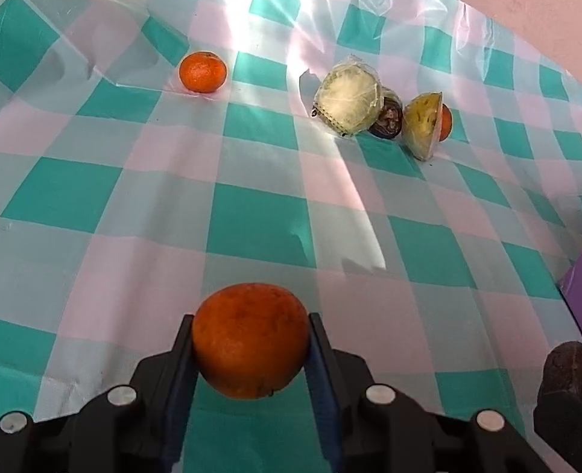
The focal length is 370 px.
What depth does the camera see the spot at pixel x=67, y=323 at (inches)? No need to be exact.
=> 5
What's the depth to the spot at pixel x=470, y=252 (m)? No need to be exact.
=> 0.25
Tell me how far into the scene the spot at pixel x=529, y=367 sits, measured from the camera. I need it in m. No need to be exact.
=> 0.18
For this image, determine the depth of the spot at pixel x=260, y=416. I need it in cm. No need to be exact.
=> 13
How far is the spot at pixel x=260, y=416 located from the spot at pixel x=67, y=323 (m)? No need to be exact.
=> 0.09
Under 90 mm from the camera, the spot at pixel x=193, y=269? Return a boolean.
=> false
